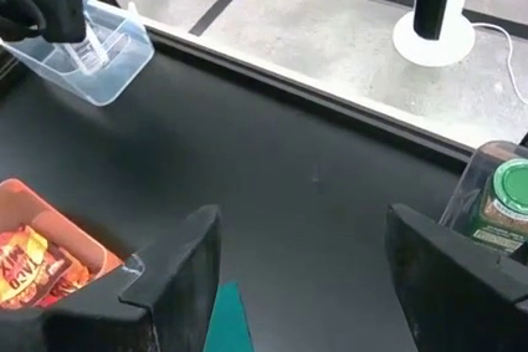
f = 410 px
Q: Which way is the green-capped jars at [524, 188] from the gripper, left or right?
A: right
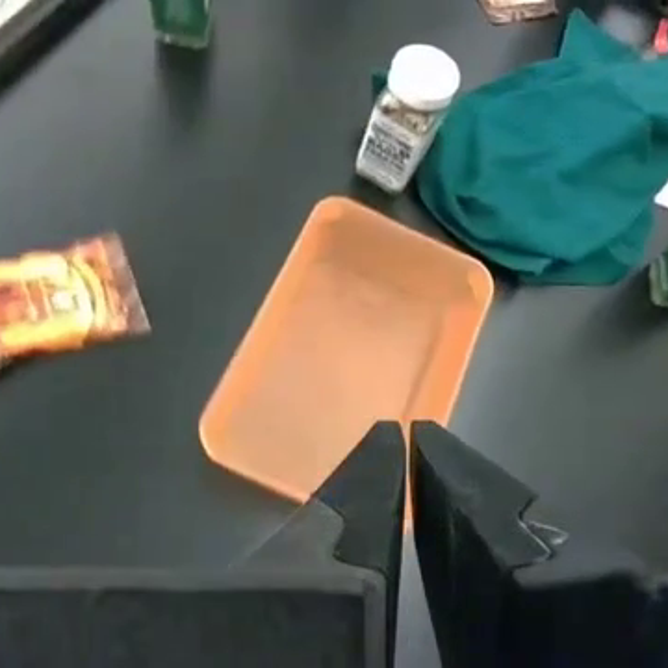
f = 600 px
Q: Which way is the orange tray at [347, 344] from the gripper, left or right?
A: left
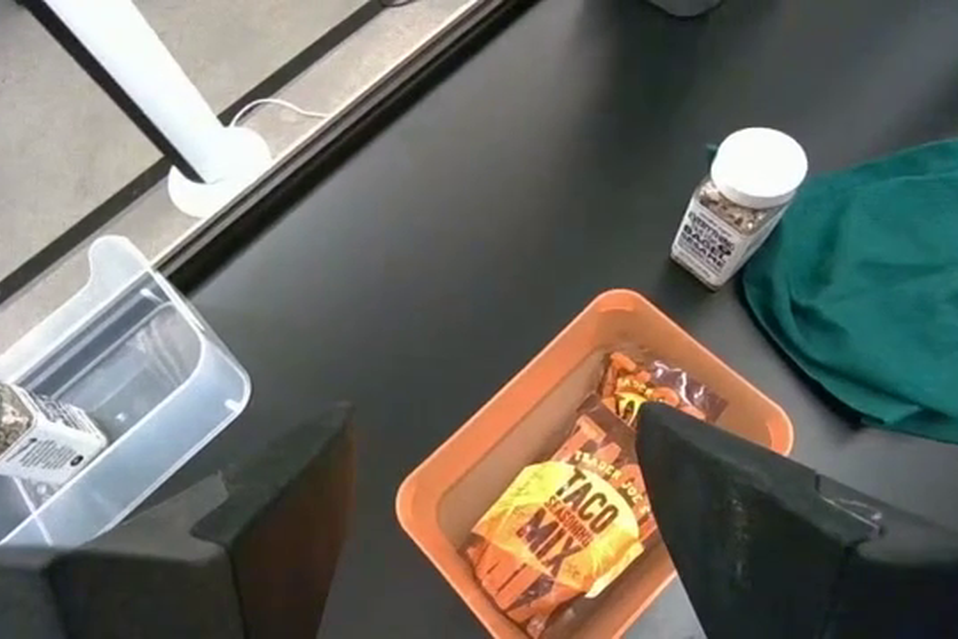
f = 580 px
Q: Which way is the green cloth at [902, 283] from the gripper, left or right?
A: right
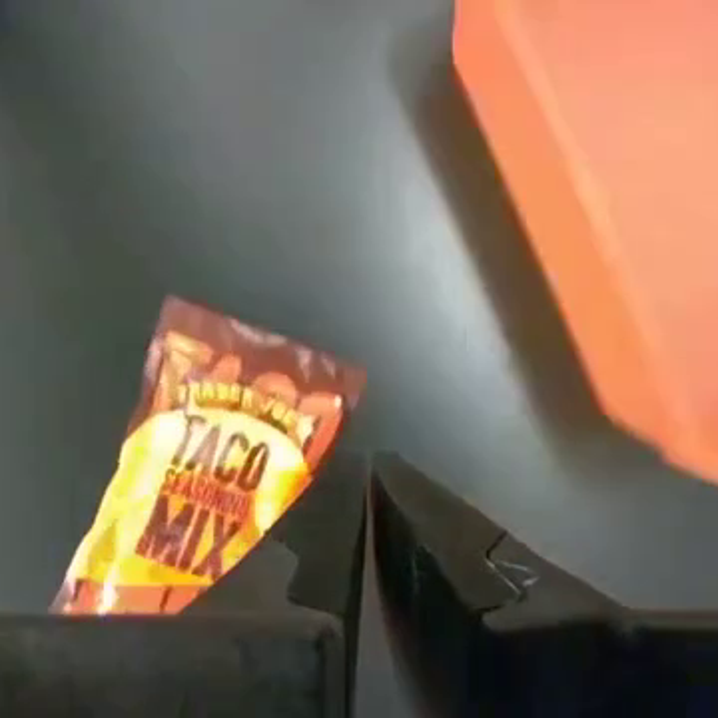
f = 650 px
Q: Which way is the orange-red packet at [200, 479] from the gripper, left or right?
A: left
